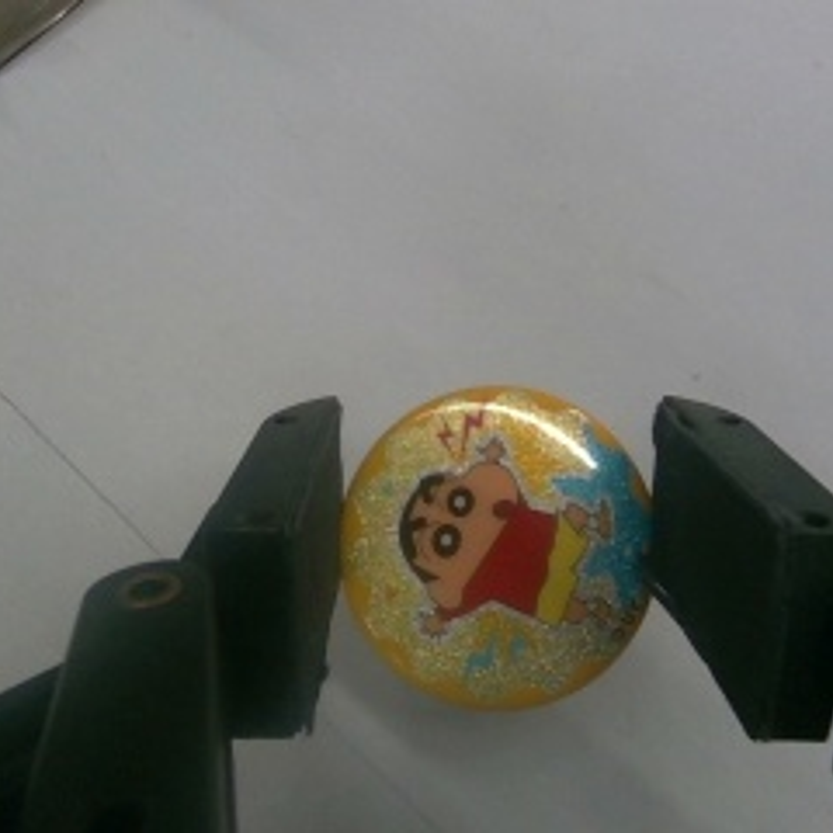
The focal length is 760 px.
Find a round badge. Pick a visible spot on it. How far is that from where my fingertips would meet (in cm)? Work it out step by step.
Where the fingertips would meet: at (492, 459), depth ≈ 11.2 cm
Round badge: at (498, 494), depth ≈ 8.5 cm
Forward = object depth - fingertip depth = 8.5 - 11.2 = -2.7 cm
Right of the fingertips ≈ -0.1 cm
Down from the fingertips ≈ 0.2 cm
Straight-line distance = √(forward² + right² + down²) = √((-2.7)² + (-0.1)² + 0.2²) = 2.7 cm
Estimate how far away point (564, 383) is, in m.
0.153
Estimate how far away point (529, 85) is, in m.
0.181
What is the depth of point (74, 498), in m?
0.148
